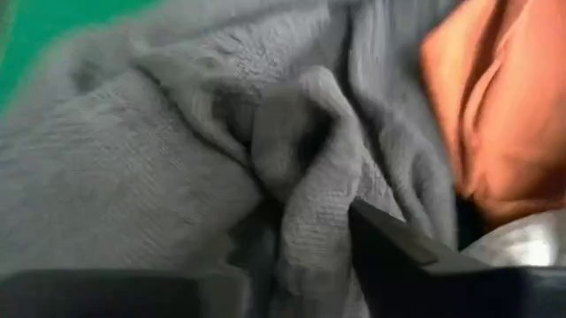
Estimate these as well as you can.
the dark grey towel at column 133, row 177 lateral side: Left.
